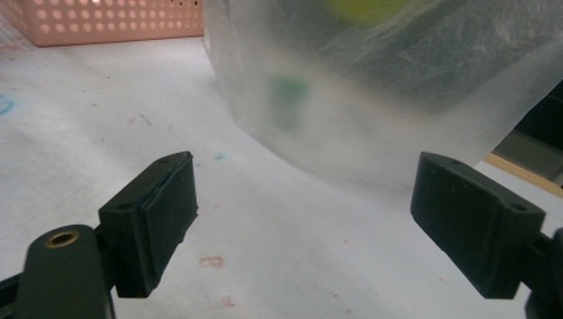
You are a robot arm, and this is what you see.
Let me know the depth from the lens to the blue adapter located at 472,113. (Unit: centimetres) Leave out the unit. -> no blue adapter visible
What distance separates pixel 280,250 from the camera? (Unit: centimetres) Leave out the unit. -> 19.8
